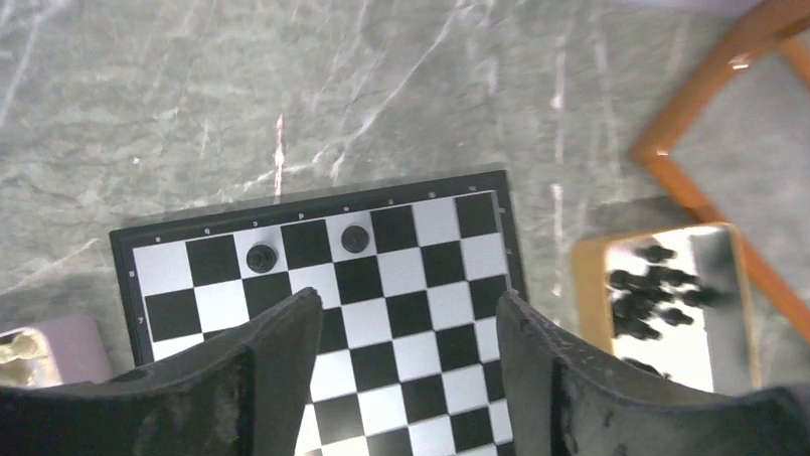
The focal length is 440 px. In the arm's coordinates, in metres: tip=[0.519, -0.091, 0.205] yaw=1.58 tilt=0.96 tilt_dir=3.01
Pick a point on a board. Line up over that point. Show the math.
Board: pixel (410, 276)
Going straight down, the gripper lands at: (371, 281)
Gap right in the picture: about 0.028 m
Gap up in the picture: about 0.004 m
Picture right, in the arm's axes = (cos(yaw), sin(yaw)) = (cos(1.58), sin(1.58)) = (-0.009, 1.000)
Picture up, in the arm's axes = (-sin(yaw), cos(yaw)) = (-1.000, -0.009)
Move = gap right * picture right + gap up * picture up = 0.028 * (-0.009, 1.000) + 0.004 * (-1.000, -0.009) = (-0.004, 0.028) m
Target = tip + move = (0.519, -0.091) + (-0.004, 0.028) = (0.515, -0.063) m
Distance to move = sqrt((-0.004)^2 + 0.028^2) = 0.028 m
Lined up to begin with (within 0.02 m)? 0.028 >= 0.02, so no
